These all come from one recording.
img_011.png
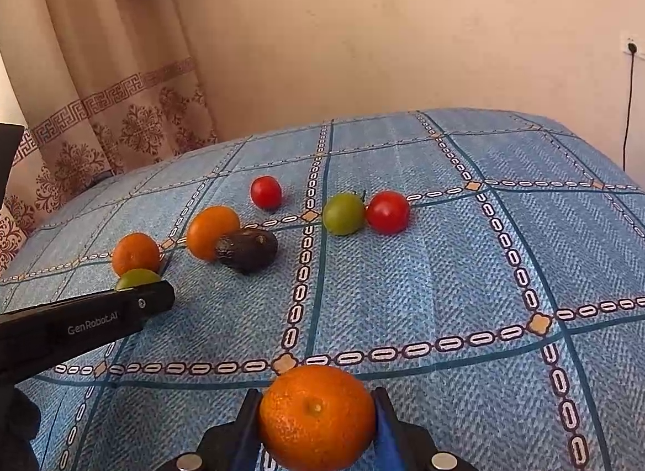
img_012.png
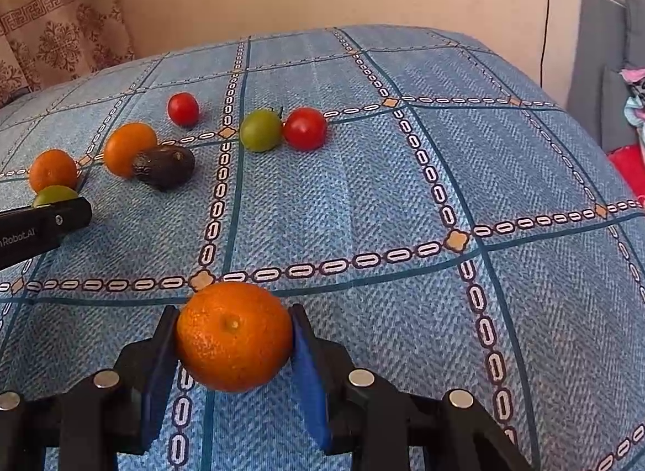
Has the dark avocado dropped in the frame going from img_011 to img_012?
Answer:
no
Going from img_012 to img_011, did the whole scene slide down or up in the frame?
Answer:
down
